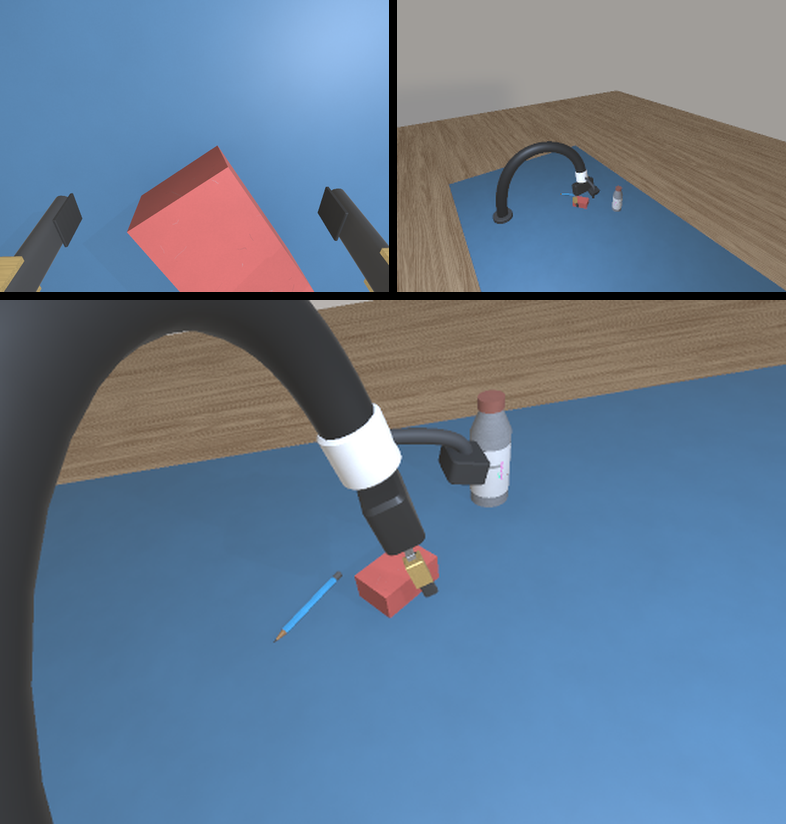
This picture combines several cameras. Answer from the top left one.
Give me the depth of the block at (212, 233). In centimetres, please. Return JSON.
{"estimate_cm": 9.7}
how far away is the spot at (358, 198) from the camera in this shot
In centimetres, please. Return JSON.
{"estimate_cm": 13.1}
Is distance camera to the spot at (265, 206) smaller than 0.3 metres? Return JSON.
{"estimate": true}
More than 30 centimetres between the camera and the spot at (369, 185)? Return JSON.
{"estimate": false}
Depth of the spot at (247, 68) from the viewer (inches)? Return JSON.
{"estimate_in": 4.4}
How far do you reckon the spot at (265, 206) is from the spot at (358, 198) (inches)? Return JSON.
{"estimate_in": 2.0}
